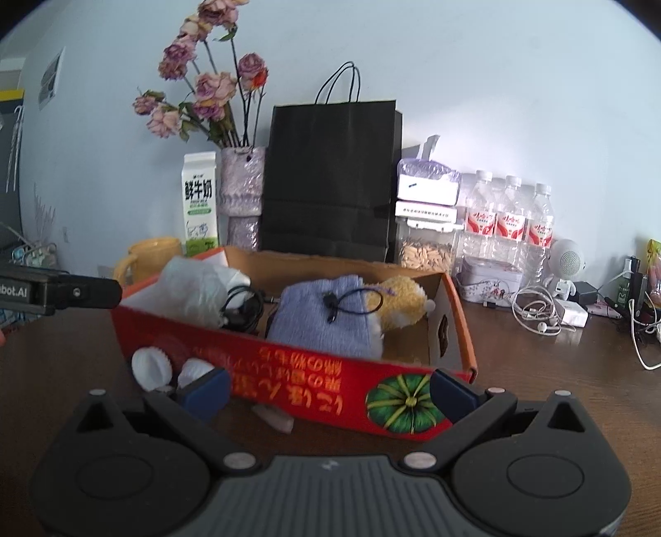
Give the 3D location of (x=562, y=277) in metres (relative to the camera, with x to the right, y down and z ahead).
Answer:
(0.458, -0.041, 0.483)

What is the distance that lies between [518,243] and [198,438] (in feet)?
1.99

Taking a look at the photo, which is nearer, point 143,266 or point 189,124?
point 143,266

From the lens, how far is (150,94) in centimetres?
51.1

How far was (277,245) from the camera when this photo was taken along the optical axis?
0.61 m

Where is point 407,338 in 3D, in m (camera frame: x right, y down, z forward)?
(0.091, 0.048, 0.357)

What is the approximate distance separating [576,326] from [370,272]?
38.0 cm

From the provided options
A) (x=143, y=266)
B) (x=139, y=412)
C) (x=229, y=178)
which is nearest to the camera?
(x=139, y=412)

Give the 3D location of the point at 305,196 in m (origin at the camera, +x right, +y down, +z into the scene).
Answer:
(-0.050, -0.191, 0.559)

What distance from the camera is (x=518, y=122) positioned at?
457 millimetres

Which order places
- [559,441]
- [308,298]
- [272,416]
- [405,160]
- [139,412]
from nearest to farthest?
[559,441]
[139,412]
[272,416]
[308,298]
[405,160]

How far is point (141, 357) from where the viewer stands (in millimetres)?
232

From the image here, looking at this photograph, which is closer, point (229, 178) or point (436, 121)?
point (436, 121)

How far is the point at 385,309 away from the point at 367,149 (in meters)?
0.32

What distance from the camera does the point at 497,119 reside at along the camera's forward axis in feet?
1.55

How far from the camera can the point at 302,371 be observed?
0.682 ft

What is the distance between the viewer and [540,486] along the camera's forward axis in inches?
1.57

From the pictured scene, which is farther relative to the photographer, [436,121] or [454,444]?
[436,121]

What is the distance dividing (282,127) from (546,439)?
616 mm

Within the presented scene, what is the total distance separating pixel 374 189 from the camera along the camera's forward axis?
0.50m

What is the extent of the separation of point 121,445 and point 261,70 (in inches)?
21.05

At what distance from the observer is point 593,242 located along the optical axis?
476 millimetres

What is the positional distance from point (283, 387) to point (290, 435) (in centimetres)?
3.8
